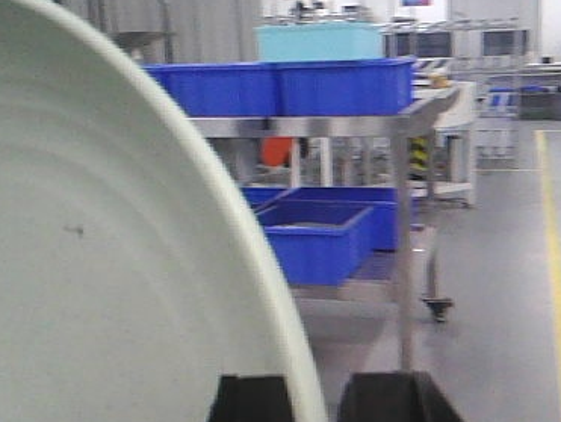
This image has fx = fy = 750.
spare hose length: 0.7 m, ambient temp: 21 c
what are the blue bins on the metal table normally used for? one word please storage
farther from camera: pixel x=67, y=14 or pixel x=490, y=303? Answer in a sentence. Of pixel x=67, y=14 and pixel x=490, y=303, the camera is farther from pixel x=490, y=303.
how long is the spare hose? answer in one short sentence the spare hose is 0.7 m long.
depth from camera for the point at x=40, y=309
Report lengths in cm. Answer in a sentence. The camera is separated from the point at x=40, y=309 by 16.6cm.
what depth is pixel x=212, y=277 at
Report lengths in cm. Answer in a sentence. From the viewpoint of this photo, pixel x=212, y=277 is 13.9cm away.
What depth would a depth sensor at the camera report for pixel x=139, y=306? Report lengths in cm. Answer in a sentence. The camera is separated from pixel x=139, y=306 by 15.3cm.
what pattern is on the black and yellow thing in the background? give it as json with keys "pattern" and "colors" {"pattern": "stripes", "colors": ["black", "yellow"]}
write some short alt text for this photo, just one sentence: a big pale rounded object up close, with blue bins on a metal table in an industrial space behind it.
